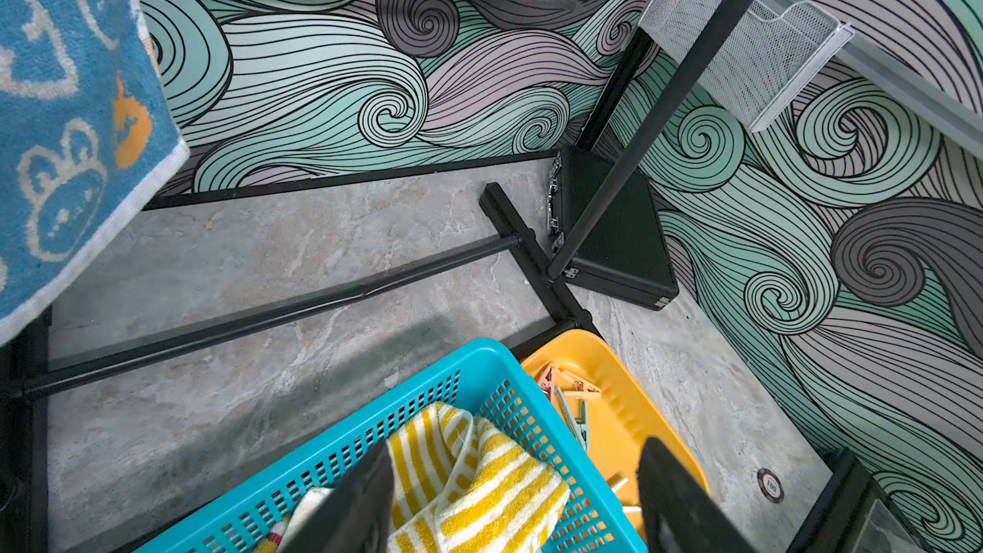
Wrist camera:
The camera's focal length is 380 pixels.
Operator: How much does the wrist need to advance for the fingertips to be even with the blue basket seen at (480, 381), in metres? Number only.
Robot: 0.240
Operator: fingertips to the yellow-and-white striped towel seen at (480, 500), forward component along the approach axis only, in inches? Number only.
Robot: 4.1
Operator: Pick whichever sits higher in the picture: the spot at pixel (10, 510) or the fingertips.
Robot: the fingertips
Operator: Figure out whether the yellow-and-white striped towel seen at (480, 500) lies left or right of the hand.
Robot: left
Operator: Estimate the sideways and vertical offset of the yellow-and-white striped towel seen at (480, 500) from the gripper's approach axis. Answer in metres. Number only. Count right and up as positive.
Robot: (-0.026, -0.199)
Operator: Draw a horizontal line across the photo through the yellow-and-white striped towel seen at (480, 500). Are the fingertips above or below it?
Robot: above
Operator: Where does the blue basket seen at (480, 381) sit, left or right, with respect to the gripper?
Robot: left
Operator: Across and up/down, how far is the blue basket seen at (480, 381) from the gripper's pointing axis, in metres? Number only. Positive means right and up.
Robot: (-0.039, -0.230)
